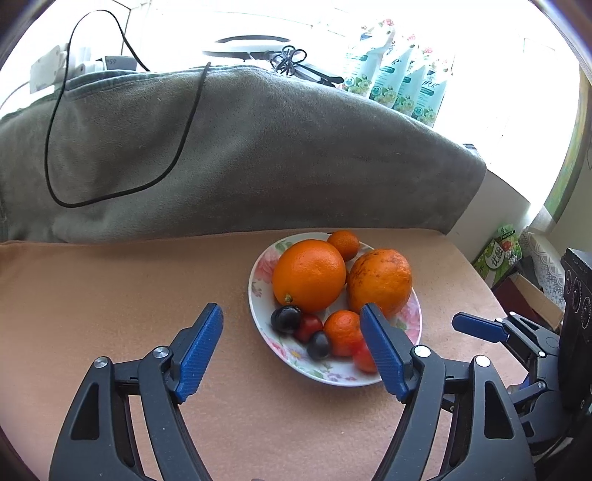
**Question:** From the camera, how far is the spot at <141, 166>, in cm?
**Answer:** 17.1 cm

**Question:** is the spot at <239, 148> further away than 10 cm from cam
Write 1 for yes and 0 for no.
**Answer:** 1

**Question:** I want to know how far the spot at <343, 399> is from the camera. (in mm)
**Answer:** 156 mm

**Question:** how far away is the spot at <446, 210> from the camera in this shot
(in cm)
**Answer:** 35.6 cm

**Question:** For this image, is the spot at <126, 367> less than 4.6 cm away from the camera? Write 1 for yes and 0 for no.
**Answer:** 0

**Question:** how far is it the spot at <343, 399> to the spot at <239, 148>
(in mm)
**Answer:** 233 mm

